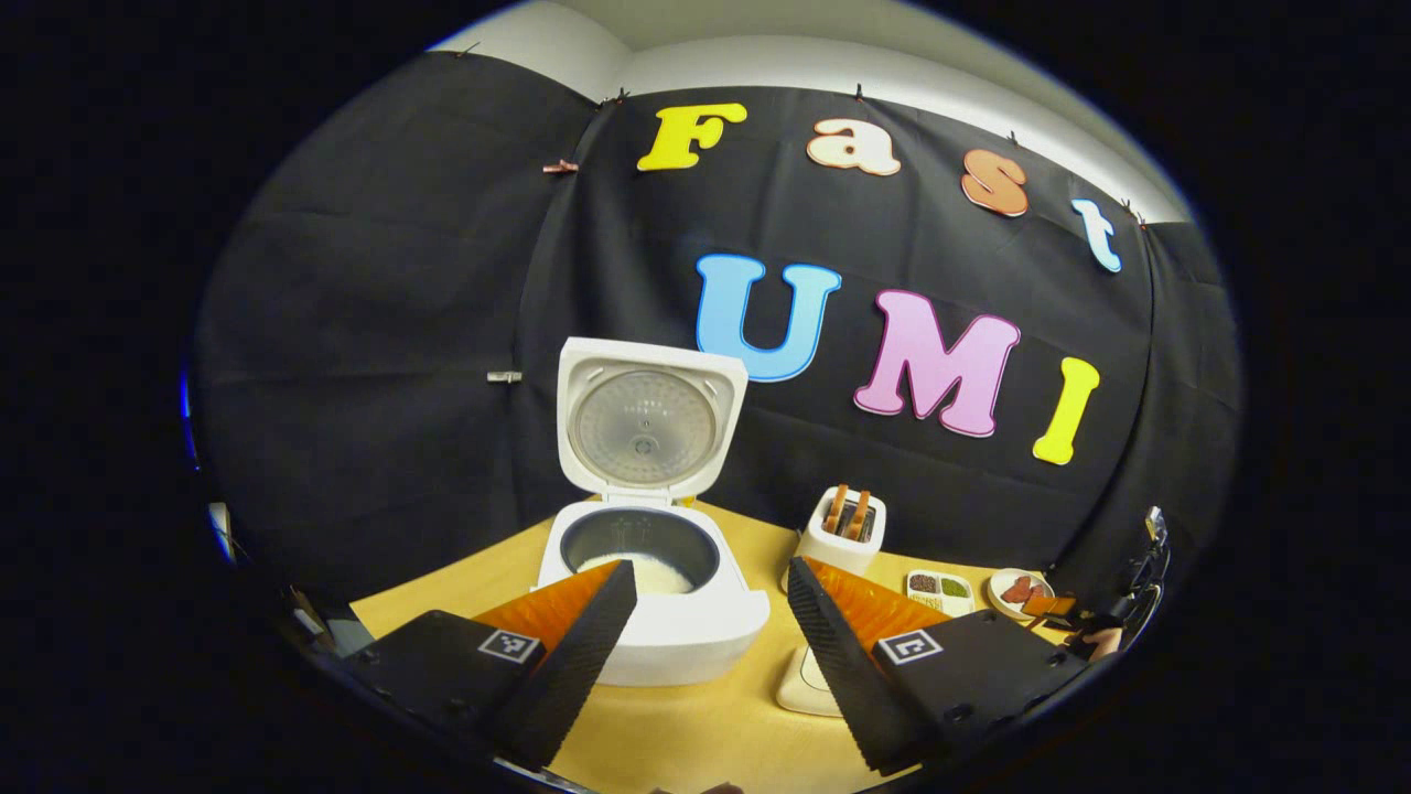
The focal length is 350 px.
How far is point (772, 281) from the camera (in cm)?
70.8
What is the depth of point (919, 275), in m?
0.595
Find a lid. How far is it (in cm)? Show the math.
Position in the image: (648, 395)
Opposite edges: (557, 413), (733, 431)
Span in pixels = √((733 - 557)² + (431 - 413)²) = 177 px
Real span ≈ 22.7 cm
Distance = focal length × real span / span in pixels = 350 × 22.7 / 177 = 44.9 cm
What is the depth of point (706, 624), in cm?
24.6
